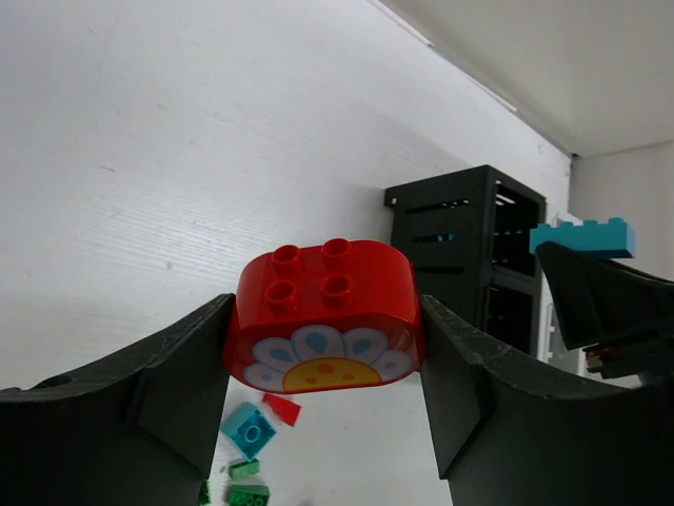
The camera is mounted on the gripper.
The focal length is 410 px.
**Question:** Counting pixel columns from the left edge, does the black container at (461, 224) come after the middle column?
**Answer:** yes

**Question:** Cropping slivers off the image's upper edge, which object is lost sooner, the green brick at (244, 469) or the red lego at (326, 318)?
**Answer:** the red lego

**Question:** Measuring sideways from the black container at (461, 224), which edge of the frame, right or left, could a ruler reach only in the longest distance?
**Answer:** left

